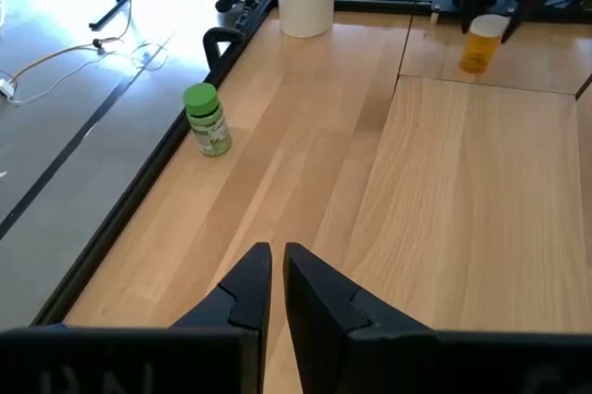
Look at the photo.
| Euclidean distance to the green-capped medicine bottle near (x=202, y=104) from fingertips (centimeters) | 37 |
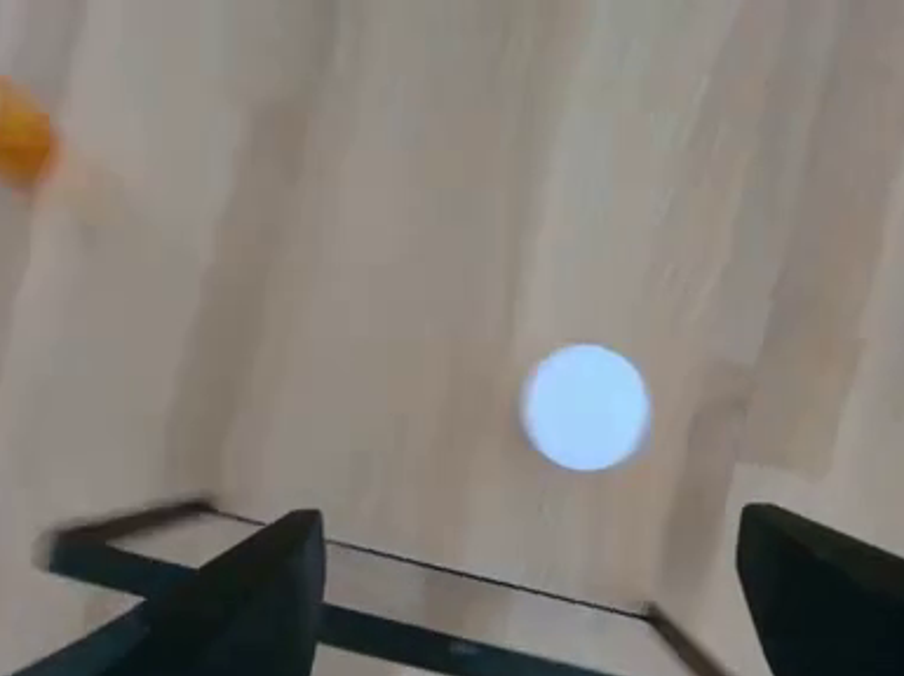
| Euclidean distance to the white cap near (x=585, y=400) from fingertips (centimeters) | 17 |
